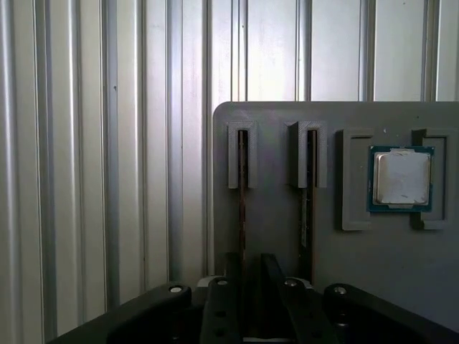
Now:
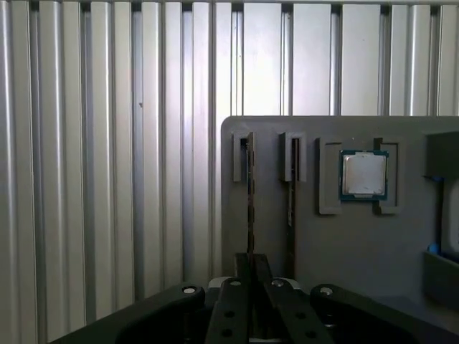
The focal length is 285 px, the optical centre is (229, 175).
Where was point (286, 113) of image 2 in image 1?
[301, 99]
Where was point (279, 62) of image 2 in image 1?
[292, 33]
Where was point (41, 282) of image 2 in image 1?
out of view
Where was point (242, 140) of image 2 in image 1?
[239, 132]
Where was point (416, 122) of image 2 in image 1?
out of view
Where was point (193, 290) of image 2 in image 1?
on the gripper
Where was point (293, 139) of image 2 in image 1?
[309, 131]
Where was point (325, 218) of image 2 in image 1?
[350, 235]
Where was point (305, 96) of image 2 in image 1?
[325, 77]
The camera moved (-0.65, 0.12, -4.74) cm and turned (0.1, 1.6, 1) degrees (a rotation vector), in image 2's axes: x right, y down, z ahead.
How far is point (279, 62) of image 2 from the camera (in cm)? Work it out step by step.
In image 1: (292, 33)
Lens distortion: small
Corrected for the turn = (292, 33) rotated by (-0.1, -1.6, -1) degrees = (281, 33)
Shift in y = 33 − 62 = -29 px
Pixels from centre = 33 − 175 = -142 px
Depth = (focal length × move down − pixels from centre × move ahead) ÷ shift = (285 × 0.12 − (-142) × (-4.74)) ÷ (-29) = (34.2 − 673.08) ÷ (-29) = -638.88 ÷ (-29) = 22.0 cm
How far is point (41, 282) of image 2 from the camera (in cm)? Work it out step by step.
In image 1: out of view, so can't triangulate
Depth by eye ≈ 22.7 cm
